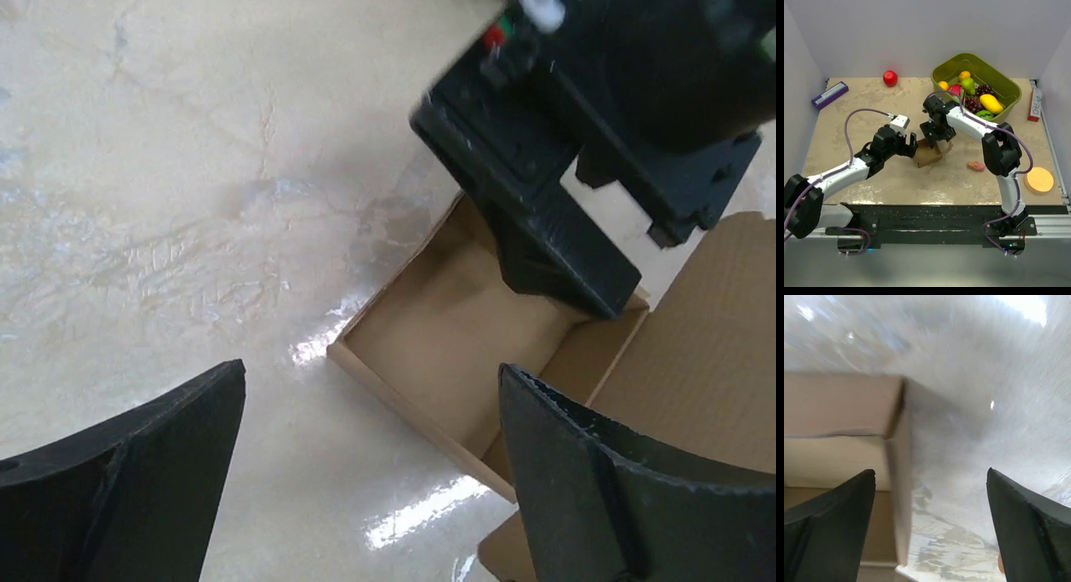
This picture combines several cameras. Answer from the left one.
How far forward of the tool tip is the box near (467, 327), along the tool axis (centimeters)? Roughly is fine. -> Around 8 centimeters to go.
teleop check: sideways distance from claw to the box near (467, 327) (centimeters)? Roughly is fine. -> 5 centimeters right, roughly.
